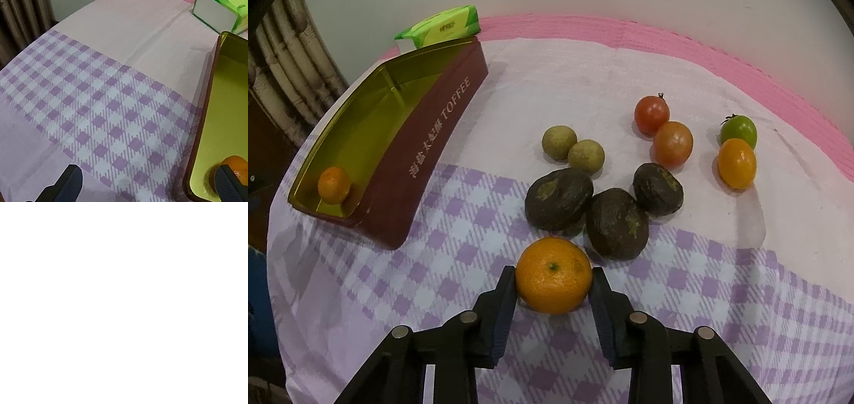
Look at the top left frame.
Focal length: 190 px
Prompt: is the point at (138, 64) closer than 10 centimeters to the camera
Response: No.

